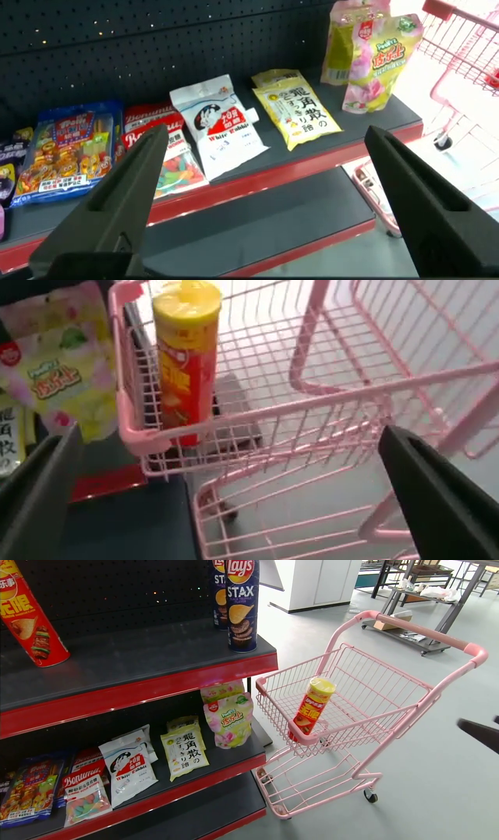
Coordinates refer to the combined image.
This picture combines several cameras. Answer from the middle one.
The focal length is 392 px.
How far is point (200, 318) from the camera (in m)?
0.363
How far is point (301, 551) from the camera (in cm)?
102.9
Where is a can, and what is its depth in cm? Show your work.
Position in the image: (186, 355)
Endpoints: (158, 352), (216, 352)
Size in the image = 216 − 158 = 58 px
True size ≈ 6.1 cm
Distance from the camera = focal length × true size ÷ size in the image = 392 × 6.1 ÷ 58 = 41.2 cm
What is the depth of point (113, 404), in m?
0.669
